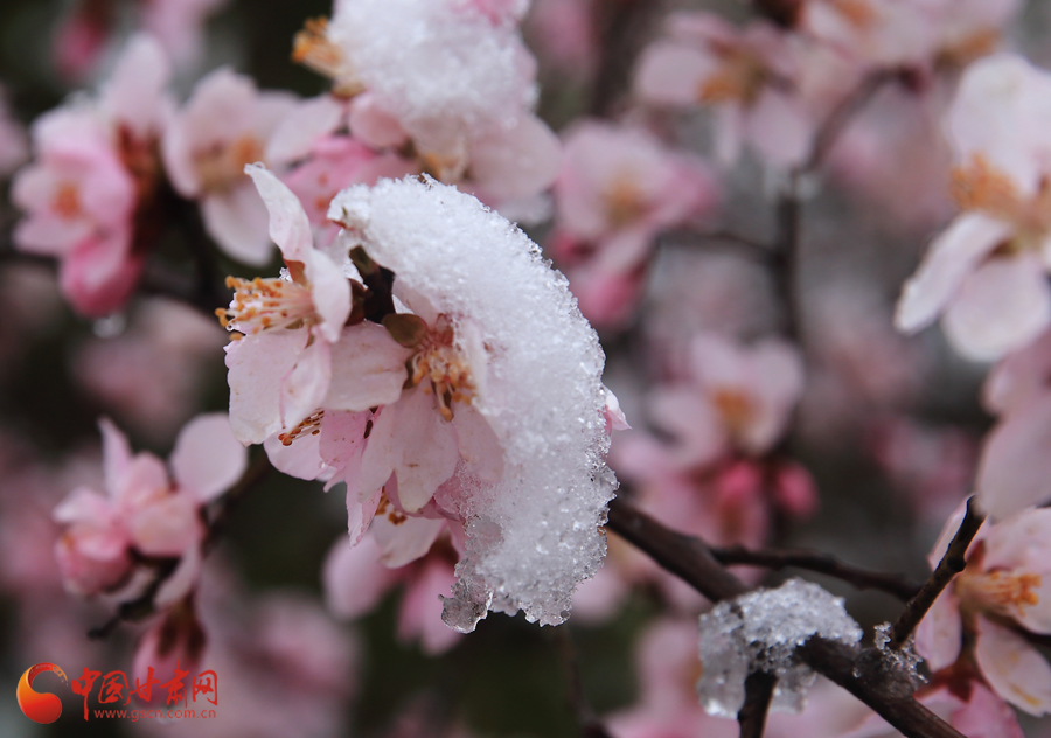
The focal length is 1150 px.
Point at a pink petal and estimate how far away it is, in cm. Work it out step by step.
Location: (947, 269)
Edges: (897, 327), (989, 218)
Size in pixels = sqrt((989 - 897)^2 + (327 - 218)^2) = 143 px
Physical size: about 1.5 cm
Distance from the camera = focal length * physical size / size in pixels = 1150 * 1.5 / 143 = 12.1 cm
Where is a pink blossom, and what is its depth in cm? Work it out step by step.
Location: (96, 181)
Edges: (68, 298), (136, 36)
Size in pixels = sqrt((136 - 68)^2 + (298 - 36)^2) = 271 px
Physical size: about 3.2 cm
Distance from the camera = focal length * physical size / size in pixels = 1150 * 3.2 / 271 = 13.6 cm
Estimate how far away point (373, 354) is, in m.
0.080
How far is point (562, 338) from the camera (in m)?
0.082
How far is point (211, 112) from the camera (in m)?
0.138
